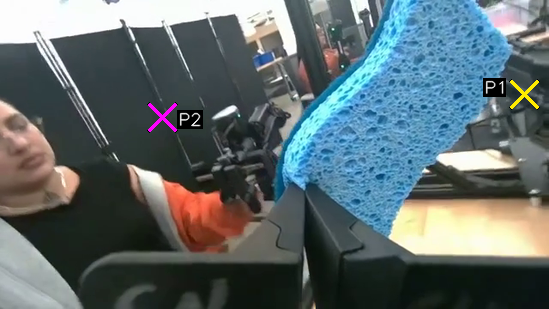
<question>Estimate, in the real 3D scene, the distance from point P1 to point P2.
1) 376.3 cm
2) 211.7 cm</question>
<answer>2</answer>
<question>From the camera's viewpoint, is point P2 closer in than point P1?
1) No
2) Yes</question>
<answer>1</answer>
